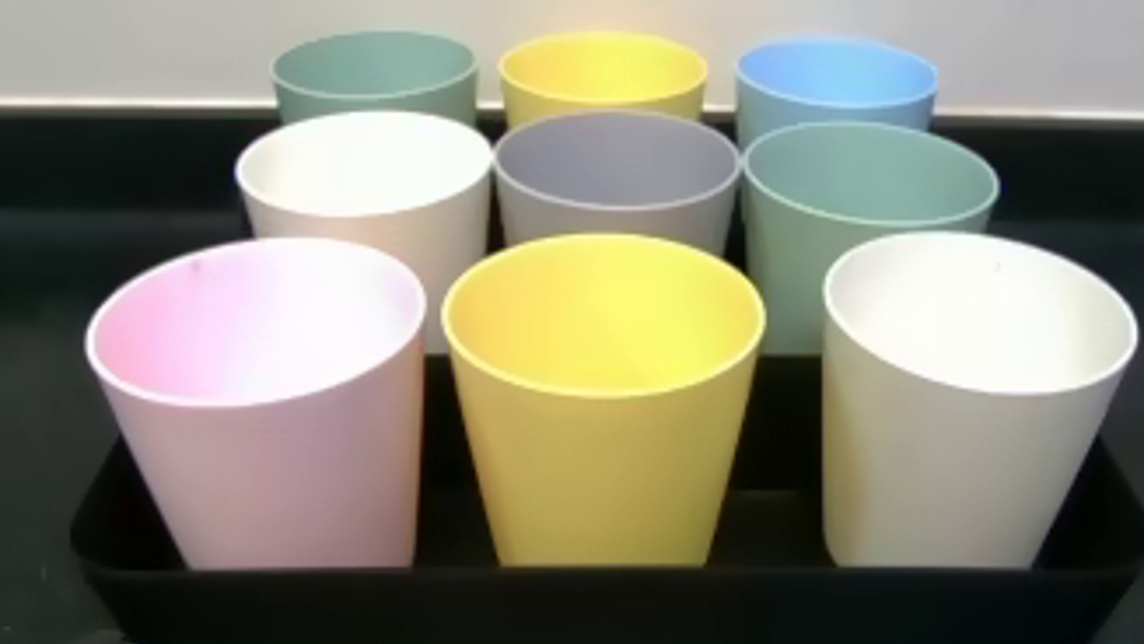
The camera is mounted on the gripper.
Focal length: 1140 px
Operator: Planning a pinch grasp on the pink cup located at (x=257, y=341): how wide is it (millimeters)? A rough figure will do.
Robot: 66 millimetres
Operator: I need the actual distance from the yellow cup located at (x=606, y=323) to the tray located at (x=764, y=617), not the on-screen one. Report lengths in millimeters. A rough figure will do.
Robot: 85 millimetres
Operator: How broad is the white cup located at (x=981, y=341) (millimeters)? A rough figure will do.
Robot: 64 millimetres
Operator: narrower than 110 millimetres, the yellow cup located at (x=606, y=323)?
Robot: yes
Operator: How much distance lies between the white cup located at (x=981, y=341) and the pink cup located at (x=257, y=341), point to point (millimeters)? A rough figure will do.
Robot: 184 millimetres
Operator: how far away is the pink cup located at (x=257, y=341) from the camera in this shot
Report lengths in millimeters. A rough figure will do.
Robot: 281 millimetres
